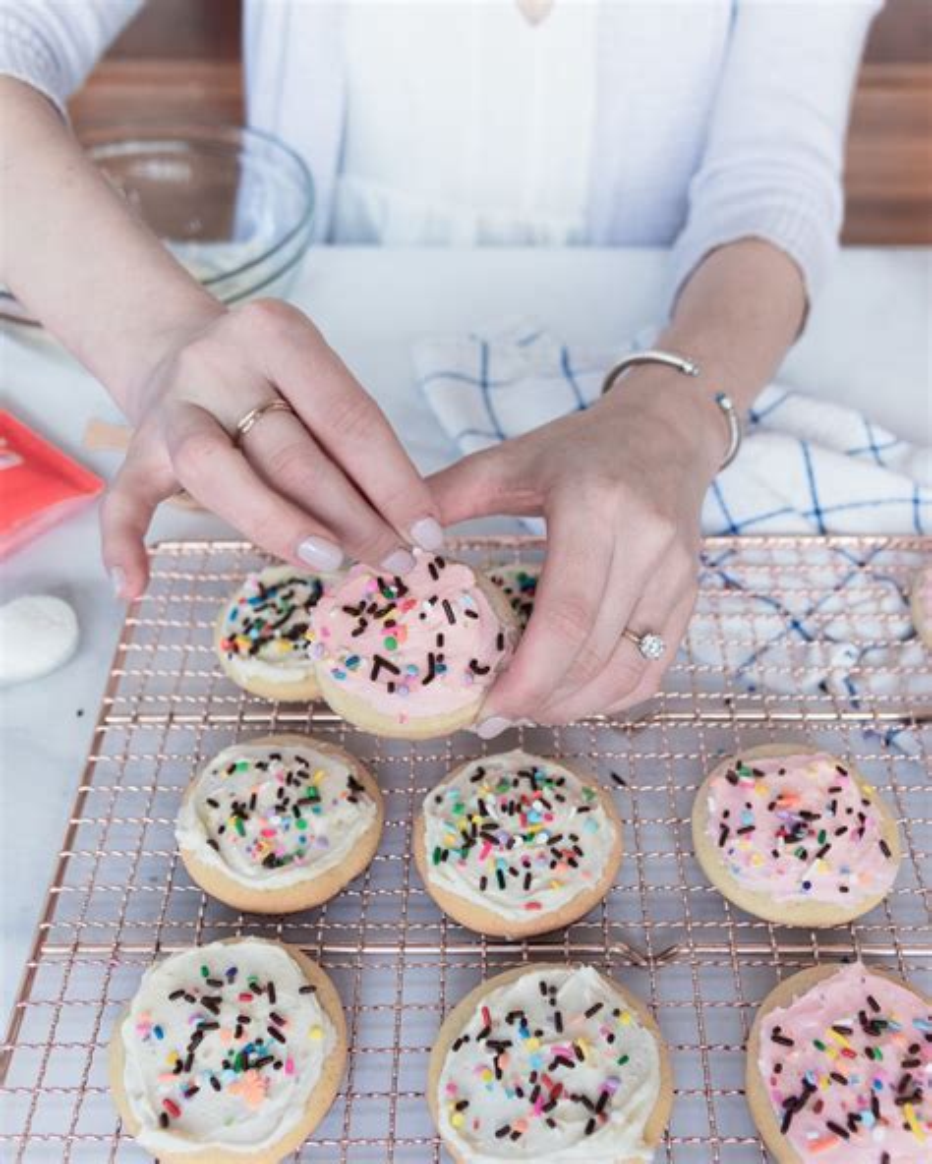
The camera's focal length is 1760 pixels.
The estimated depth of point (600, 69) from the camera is 29.7 inches.
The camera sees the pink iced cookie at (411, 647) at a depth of 23.9 inches.
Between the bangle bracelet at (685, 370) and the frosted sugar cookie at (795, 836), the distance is 6.7 inches.
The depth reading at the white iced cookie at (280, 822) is 23.2 inches.
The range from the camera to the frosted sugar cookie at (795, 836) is 23.3 inches.
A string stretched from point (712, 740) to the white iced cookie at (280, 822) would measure 6.1 inches.
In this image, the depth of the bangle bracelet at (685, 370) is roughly 24.9 inches.
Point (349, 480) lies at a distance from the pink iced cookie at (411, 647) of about 3.0 inches.
